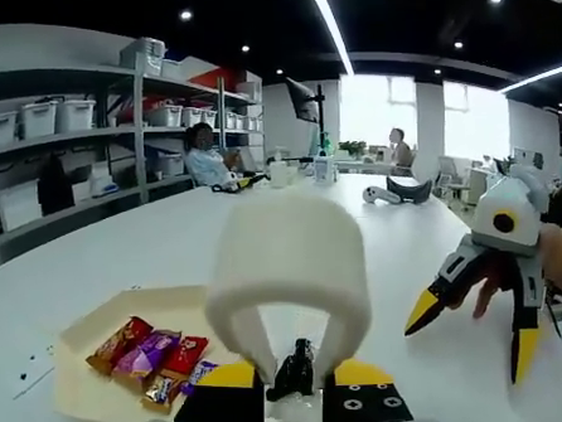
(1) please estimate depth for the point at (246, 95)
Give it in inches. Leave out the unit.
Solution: 171.2
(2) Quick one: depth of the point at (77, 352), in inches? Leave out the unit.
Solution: 7.4
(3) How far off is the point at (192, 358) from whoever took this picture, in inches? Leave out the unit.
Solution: 7.8
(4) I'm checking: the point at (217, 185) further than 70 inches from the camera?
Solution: no
